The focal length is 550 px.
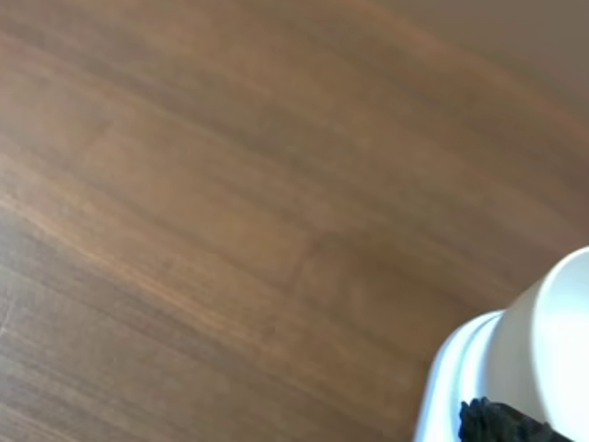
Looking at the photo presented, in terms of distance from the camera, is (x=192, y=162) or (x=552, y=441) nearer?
(x=552, y=441)

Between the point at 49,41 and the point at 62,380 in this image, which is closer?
the point at 62,380

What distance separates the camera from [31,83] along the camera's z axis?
13.92 inches

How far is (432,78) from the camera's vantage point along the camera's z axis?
515mm

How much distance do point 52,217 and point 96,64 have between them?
13.0 cm

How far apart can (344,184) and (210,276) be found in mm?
134

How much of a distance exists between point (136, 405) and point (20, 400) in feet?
0.20

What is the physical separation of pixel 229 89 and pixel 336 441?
0.852 ft

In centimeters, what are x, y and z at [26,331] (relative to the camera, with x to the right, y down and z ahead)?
(-14.5, 6.0, 27.7)

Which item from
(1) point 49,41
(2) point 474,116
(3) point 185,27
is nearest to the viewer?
(1) point 49,41

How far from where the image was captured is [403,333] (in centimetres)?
37.0

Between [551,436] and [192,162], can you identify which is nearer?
[551,436]

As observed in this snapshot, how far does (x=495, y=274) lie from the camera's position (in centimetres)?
42.6

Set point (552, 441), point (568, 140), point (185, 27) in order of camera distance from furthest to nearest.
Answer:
point (568, 140) → point (185, 27) → point (552, 441)

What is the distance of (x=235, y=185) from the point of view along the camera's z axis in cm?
37.6

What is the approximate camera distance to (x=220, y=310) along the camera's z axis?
0.33 m

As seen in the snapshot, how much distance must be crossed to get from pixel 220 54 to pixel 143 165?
130 millimetres

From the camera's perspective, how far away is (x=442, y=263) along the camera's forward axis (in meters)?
0.41

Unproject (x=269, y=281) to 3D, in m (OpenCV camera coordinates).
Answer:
(-0.017, 0.039, 0.350)

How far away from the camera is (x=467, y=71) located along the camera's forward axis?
539 millimetres

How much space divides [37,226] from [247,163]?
0.493 feet

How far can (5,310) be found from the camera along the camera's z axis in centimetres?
27.8

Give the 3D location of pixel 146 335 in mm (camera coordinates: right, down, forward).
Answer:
(-85, 65, 302)
